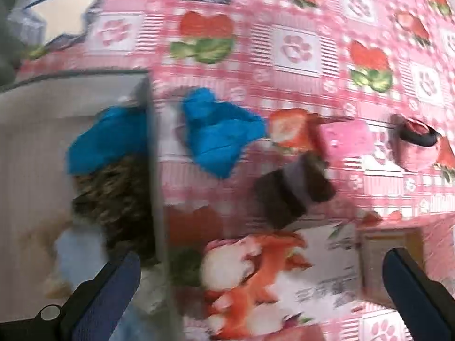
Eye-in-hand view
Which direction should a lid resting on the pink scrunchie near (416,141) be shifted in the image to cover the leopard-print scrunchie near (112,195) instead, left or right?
left
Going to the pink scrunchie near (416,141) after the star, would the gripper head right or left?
right
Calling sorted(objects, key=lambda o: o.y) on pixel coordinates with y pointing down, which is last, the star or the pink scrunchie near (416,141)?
the pink scrunchie
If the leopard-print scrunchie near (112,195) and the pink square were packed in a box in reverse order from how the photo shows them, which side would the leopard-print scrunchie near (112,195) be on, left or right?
right
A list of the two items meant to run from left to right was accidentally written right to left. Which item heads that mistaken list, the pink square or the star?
the pink square
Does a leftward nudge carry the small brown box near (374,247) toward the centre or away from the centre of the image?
toward the centre
